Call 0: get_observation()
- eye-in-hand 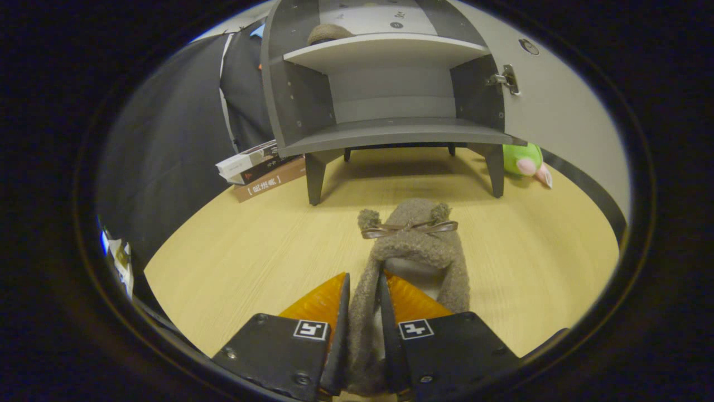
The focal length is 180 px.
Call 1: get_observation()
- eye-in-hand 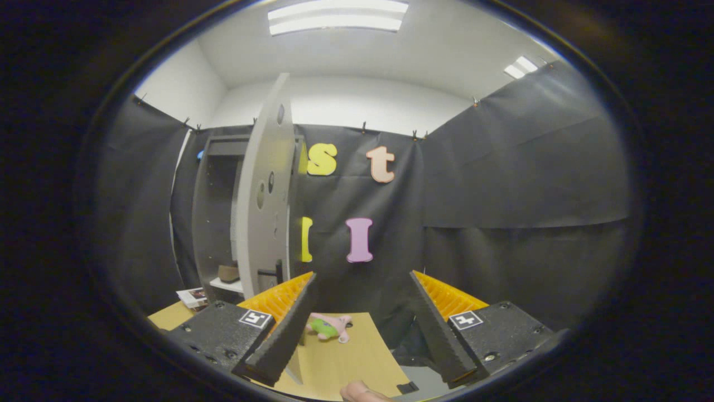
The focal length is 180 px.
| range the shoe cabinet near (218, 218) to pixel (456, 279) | 47.3 in |
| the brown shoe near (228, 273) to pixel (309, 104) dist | 60.4 in |
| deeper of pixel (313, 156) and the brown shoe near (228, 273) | Pixel (313, 156) |
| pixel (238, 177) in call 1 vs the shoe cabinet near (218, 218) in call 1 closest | The shoe cabinet near (218, 218) in call 1 |
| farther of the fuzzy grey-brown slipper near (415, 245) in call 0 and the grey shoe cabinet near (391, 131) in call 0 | The grey shoe cabinet |
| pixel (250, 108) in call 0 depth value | 25.8 in |
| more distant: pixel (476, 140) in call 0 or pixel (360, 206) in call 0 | Pixel (360, 206) in call 0 |
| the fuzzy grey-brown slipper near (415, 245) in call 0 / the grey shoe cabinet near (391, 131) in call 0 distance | 7.4 in |
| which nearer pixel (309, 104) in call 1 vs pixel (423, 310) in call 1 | Pixel (423, 310) in call 1 |
